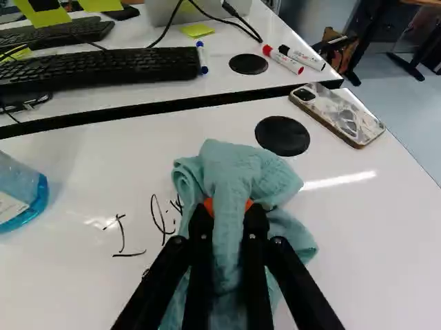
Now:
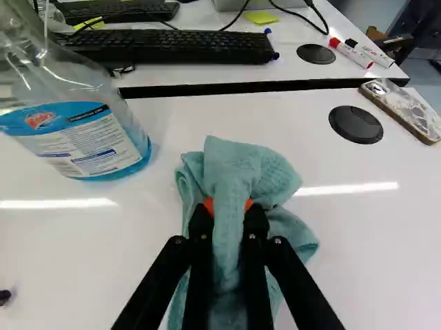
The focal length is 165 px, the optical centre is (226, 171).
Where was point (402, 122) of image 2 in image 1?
[330, 128]
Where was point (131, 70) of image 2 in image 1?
[46, 100]
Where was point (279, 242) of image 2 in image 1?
on the gripper
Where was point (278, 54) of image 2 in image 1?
[206, 68]
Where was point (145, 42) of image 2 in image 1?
[59, 68]
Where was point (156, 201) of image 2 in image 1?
[47, 254]
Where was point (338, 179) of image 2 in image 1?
hidden
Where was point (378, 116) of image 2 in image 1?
[306, 124]
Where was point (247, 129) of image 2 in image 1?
[165, 154]
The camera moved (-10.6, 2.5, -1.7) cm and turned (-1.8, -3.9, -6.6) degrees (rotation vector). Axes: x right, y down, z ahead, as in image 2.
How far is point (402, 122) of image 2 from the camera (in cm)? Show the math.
In image 1: (330, 128)
Lens distortion: too large to triangulate
Depth ≈ 28.0 cm
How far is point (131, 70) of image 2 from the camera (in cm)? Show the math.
In image 1: (46, 100)
Lens distortion: too large to triangulate
Depth ≈ 33.6 cm
